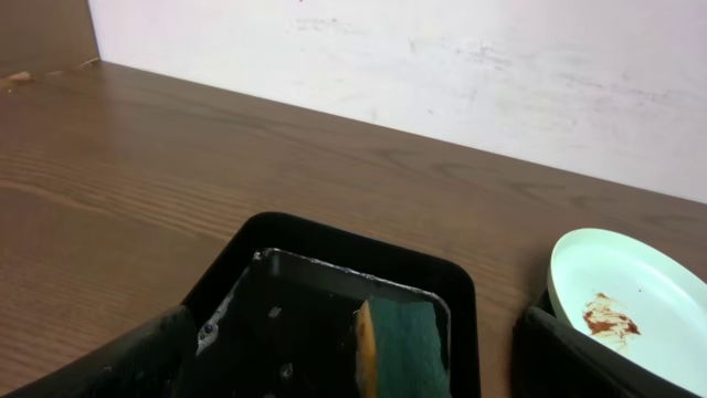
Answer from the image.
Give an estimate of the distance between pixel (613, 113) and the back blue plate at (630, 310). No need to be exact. In the real scene, pixel (613, 113) and the back blue plate at (630, 310) are separated by 13 in, point to point.
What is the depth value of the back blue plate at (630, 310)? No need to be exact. The back blue plate at (630, 310) lies at roughly 12 in from the camera.
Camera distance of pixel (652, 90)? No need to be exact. The distance from the camera to pixel (652, 90) comes out to 20 in.
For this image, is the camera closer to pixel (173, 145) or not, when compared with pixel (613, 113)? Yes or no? yes
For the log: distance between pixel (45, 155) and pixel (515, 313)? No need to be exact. The distance from pixel (45, 155) to pixel (515, 313) is 20 in.
